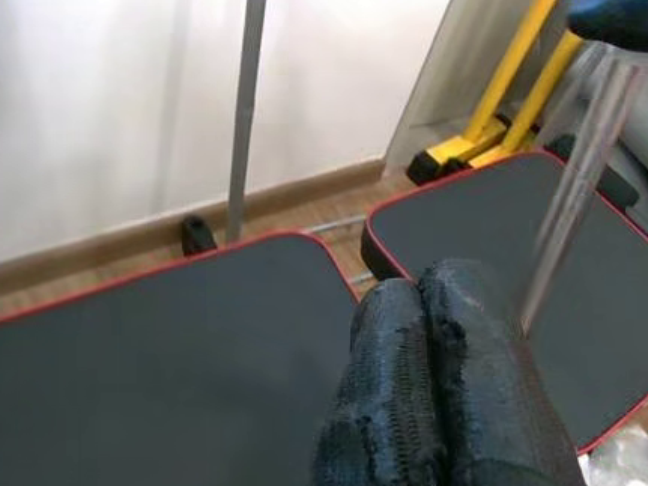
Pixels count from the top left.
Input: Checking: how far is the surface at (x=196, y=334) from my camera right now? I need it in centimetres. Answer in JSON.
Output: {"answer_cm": 42.3}
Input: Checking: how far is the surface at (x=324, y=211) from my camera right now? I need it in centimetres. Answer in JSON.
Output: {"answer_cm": 112.1}
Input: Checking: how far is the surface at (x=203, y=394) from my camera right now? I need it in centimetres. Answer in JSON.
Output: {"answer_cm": 39.6}
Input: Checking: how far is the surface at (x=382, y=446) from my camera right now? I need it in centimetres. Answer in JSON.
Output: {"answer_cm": 6.5}
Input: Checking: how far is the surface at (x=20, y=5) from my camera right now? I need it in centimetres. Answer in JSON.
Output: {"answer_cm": 60.7}
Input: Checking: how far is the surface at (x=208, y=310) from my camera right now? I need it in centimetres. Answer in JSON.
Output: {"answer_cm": 43.6}
